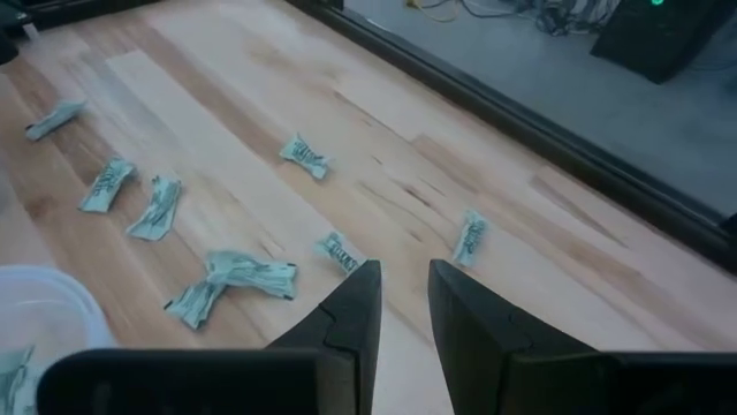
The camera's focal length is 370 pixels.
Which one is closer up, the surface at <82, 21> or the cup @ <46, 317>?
cup @ <46, 317>

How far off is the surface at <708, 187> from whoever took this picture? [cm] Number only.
171.0

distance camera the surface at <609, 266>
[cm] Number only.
31.8

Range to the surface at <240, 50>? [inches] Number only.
18.6

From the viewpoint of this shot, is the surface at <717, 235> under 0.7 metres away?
Yep

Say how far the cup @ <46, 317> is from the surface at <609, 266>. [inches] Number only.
15.7

